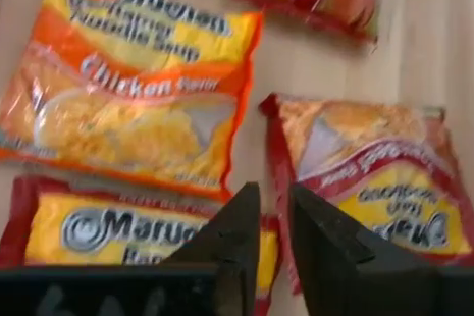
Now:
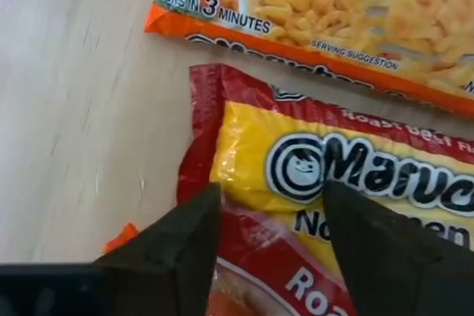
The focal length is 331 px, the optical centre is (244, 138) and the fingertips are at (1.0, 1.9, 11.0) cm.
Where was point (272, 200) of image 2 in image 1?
[65, 255]
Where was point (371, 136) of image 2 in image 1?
[135, 207]
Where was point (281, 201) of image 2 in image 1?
[72, 255]
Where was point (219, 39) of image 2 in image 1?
[24, 159]
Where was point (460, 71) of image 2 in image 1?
[168, 170]
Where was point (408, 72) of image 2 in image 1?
[141, 172]
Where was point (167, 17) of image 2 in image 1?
out of view
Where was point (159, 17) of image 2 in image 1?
out of view
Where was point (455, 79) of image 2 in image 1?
[167, 173]
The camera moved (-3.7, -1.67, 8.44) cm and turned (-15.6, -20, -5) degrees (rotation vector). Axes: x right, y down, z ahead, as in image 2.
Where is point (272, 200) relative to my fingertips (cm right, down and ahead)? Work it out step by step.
In image 1: (65, 255)
Lens distortion: small
Corrected for the turn = (65, 255) rotated by (15.6, 20, 5) degrees = (196, 144)
Parallax in x = 196 - 272 = -76 px
Pixels from centre = 196 - 244 = -48 px
Depth = (focal length * move right - pixels from centre * move ahead) / parallax = (331 * (-3.7) - (-48) * 8.44) / (-76) = (-1224.7 - (-405.12)) / (-76) = -819.58 / (-76) = 10.8 cm
Right of the camera = (x - centre x) * depth / focal length = (272 - 244) * 10.8 / 331 = 0.9 cm
Down from the camera = (y - centre y) * depth / focal length = (200 - 138) * 10.8 / 331 = 2.0 cm
Offset = (right, down, depth) - fingertips = (0.9, 2.0, 10.8) - (1.0, 1.9, 11.0) = (-0.1, 0.1, -0.2) cm
Would the fingertips close on that exact spot? yes
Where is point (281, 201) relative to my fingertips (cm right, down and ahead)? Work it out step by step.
In image 1: (72, 255)
Lens distortion: small
Corrected for the turn = (72, 255) rotated by (15.6, 20, 5) degrees = (201, 145)
Parallax in x = 201 - 281 = -80 px
Pixels from centre = 201 - 244 = -43 px
Depth = (focal length * move right - pixels from centre * move ahead) / parallax = (331 * (-3.7) - (-43) * 8.44) / (-80) = (-1224.7 - (-362.92)) / (-80) = -861.78 / (-80) = 10.8 cm
Right of the camera = (x - centre x) * depth / focal length = (281 - 244) * 10.8 / 331 = 1.2 cm
Down from the camera = (y - centre y) * depth / focal length = (201 - 138) * 10.8 / 331 = 2.1 cm
Offset = (right, down, depth) - fingertips = (1.2, 2.1, 10.8) - (1.0, 1.9, 11.0) = (0.2, 0.2, -0.2) cm
Would the fingertips close on that exact spot? yes
